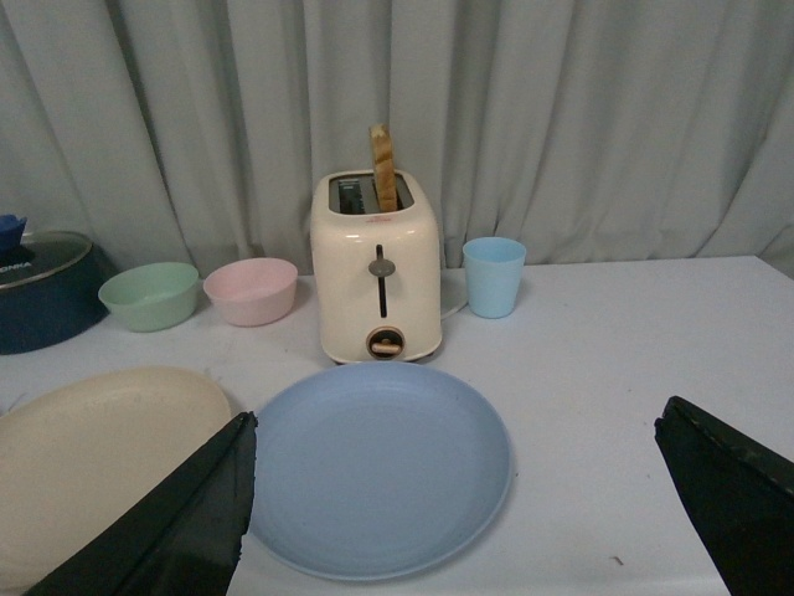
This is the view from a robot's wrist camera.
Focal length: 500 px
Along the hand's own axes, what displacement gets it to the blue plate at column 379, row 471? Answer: left by 0.024 m; down by 0.256 m; forward by 0.210 m
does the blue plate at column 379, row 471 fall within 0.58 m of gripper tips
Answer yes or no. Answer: yes
